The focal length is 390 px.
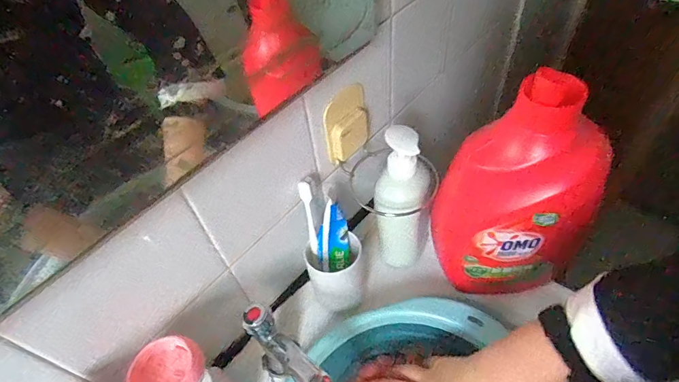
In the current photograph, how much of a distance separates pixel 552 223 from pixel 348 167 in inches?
9.62

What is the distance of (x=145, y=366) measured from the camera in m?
0.34

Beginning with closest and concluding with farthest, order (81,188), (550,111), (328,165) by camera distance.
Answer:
1. (550,111)
2. (328,165)
3. (81,188)

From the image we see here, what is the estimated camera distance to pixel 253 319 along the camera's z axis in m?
0.41

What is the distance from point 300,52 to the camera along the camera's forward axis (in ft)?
1.65

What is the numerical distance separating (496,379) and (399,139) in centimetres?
25.6

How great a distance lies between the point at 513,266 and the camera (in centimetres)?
45.9

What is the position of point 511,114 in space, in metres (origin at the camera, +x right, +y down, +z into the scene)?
(0.154, -0.068, 0.346)

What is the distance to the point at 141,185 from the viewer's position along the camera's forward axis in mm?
572

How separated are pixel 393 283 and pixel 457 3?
40.4cm

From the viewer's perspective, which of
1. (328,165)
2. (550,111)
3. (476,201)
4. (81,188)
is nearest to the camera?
(550,111)

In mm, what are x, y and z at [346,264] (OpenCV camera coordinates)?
(9, 95, 502)

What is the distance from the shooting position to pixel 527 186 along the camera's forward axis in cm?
35.9

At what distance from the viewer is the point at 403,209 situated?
0.47 m

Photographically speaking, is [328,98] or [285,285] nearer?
[328,98]

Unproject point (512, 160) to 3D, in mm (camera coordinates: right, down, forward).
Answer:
(158, -28, 352)

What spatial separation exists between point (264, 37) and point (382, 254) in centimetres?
33.8

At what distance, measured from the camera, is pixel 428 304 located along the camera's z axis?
1.566ft

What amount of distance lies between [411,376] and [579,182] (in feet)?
0.88

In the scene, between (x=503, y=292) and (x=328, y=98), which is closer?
(x=328, y=98)

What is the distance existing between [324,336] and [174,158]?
34.2cm

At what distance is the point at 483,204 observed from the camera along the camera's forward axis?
1.289ft

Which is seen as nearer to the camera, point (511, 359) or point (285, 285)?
point (511, 359)
